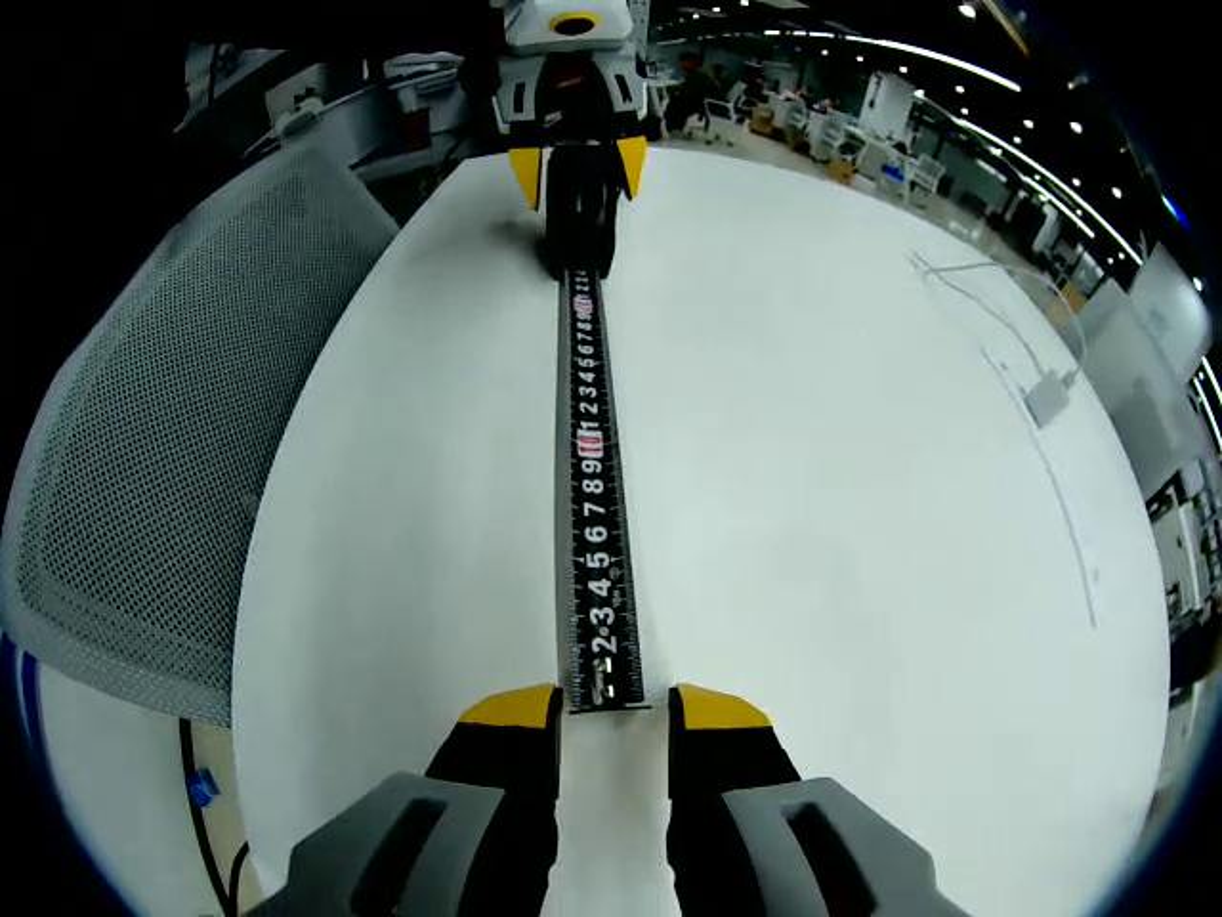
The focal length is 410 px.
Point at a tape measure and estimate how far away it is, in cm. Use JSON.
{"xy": [604, 650], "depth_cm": 12.6}
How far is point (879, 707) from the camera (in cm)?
12.2
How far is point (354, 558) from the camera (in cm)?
14.5
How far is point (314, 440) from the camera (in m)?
0.171
